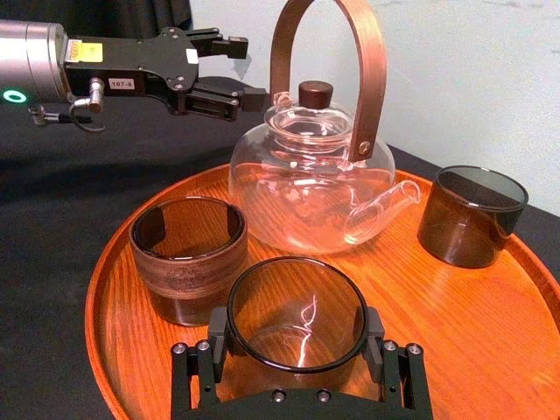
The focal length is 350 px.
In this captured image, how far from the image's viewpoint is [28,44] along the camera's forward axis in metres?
0.24

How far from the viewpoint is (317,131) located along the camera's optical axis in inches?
10.16

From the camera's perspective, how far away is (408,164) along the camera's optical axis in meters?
0.44

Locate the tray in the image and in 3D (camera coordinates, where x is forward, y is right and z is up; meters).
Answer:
[490, 332], at (0.225, 0.137, -0.077)

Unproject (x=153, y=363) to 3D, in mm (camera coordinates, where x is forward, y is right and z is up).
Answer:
(200, -75, -86)

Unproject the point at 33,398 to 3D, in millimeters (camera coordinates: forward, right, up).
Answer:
(187, -136, -100)

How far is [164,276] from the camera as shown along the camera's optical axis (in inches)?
7.51

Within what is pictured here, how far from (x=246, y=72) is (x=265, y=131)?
52.4 cm

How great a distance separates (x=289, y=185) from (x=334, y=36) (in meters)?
0.38

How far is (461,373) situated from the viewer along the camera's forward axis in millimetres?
201

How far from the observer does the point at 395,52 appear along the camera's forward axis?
0.45 meters

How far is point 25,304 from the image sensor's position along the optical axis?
241 millimetres

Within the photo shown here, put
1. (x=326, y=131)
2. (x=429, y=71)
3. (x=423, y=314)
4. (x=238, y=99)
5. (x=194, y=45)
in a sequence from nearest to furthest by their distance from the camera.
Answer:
(x=423, y=314), (x=326, y=131), (x=238, y=99), (x=194, y=45), (x=429, y=71)

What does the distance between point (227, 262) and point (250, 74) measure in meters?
0.62

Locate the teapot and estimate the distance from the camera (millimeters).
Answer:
(307, 184), 248 millimeters

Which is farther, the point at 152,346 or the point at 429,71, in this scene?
the point at 429,71

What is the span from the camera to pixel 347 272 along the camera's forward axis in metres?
0.27

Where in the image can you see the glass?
[297,325]

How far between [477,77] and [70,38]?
1.309 ft

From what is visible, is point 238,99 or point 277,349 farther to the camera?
point 238,99
